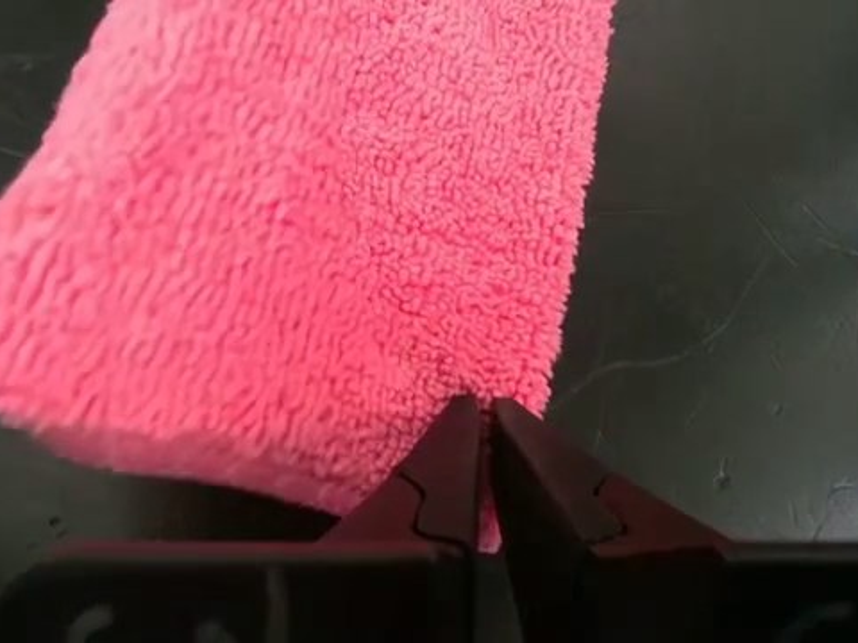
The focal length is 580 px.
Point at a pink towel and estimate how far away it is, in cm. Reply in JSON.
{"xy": [267, 261], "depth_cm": 9.8}
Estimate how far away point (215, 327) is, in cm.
9.4
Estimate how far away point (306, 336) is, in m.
0.098
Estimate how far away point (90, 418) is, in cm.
8.6
